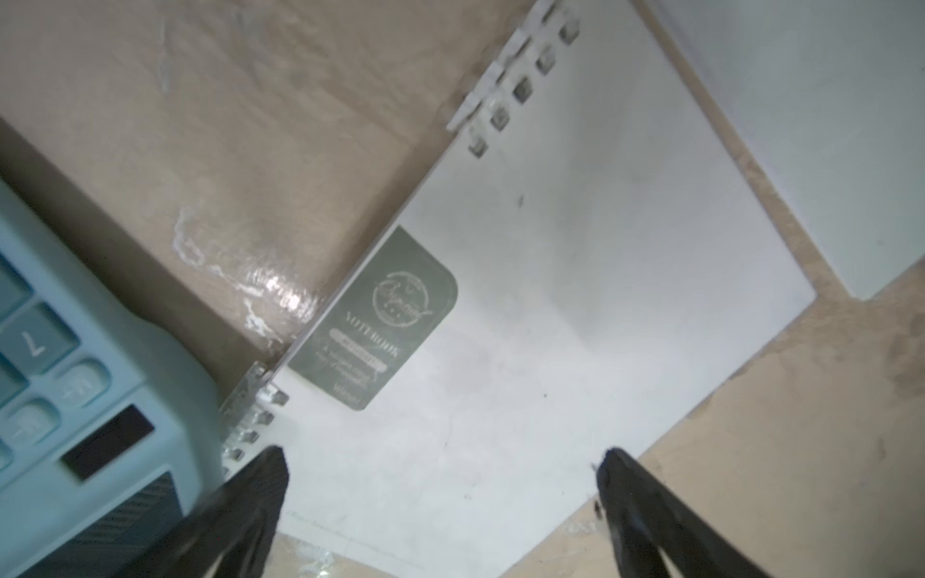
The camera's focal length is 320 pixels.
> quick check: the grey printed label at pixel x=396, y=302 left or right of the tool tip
In the photo, the grey printed label at pixel x=396, y=302 is found to the left of the gripper.
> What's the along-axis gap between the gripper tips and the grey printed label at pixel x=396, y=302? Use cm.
The gripper's remaining advance to be level with the grey printed label at pixel x=396, y=302 is 3.6 centimetres.
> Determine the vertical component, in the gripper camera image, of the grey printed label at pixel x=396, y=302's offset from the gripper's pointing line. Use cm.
To line the gripper up with the grey printed label at pixel x=396, y=302 in its own frame, it must move 3.1 centimetres up.
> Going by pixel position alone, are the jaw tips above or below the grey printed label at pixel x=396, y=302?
In the picture, the jaw tips are below the grey printed label at pixel x=396, y=302.
